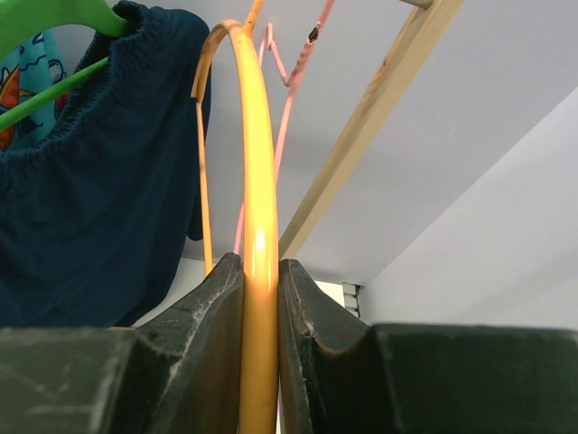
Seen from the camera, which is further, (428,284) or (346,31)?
(428,284)

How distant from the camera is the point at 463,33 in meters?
0.407

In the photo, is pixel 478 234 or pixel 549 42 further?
pixel 478 234

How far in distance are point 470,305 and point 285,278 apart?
0.498 m

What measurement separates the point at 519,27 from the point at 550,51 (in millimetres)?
51

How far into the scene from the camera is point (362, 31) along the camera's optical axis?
0.406 meters

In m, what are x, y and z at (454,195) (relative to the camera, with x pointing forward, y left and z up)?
(0.595, -0.247, 0.032)

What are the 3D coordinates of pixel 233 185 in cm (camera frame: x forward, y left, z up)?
(58.7, 8.5, 4.7)

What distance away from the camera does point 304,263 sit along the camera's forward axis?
741 mm

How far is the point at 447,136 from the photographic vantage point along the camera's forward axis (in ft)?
1.672

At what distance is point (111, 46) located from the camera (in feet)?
0.752

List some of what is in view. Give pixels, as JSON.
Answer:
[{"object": "orange hanger", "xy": [254, 136]}]

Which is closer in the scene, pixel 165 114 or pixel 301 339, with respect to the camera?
pixel 301 339

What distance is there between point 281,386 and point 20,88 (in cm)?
42.4

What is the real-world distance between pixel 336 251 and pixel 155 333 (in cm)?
65.0

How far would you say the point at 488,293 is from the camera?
0.514 m

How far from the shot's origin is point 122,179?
0.327 m

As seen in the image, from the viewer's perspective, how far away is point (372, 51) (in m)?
0.423
